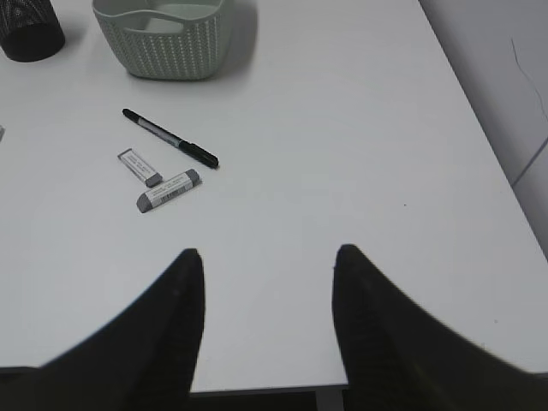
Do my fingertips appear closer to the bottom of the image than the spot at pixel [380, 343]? Nope.
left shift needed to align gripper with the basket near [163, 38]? Yep.
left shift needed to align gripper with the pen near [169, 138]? Yep.
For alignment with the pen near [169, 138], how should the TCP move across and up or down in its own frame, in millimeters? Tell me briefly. Go 104 millimeters left and 64 millimeters down.
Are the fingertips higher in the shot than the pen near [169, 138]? Nope.
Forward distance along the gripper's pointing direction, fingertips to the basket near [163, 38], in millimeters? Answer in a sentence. Measured along the approach axis, the fingertips are short of the basket near [163, 38] by 396 millimeters.
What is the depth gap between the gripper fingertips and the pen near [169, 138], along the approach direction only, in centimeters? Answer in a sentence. Along where the gripper points, the separation between its tips and the pen near [169, 138] is 34.1 centimeters.
